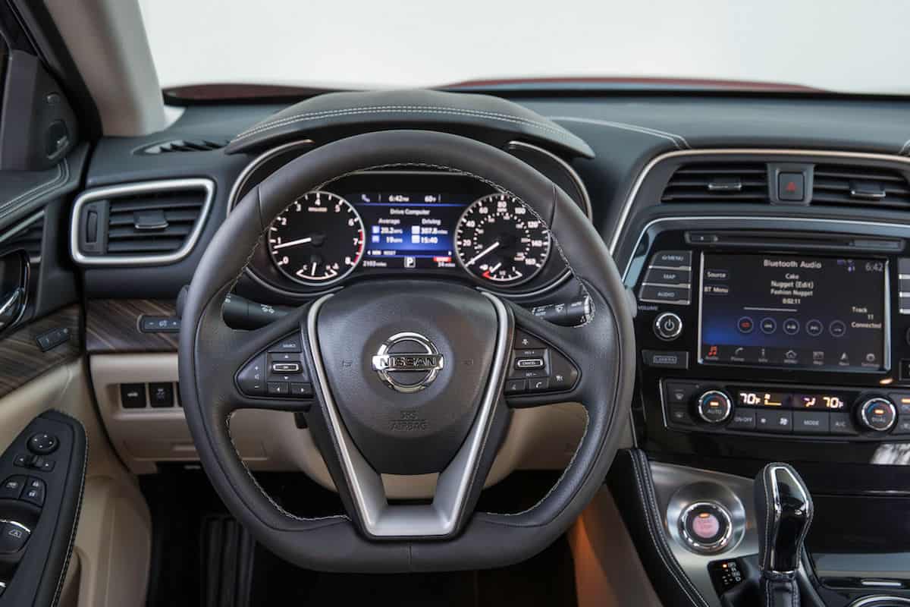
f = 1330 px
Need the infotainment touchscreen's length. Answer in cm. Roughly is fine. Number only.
19

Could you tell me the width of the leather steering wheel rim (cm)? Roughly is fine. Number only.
37

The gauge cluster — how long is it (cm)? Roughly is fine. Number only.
28

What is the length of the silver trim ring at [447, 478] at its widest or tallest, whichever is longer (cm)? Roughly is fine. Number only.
22

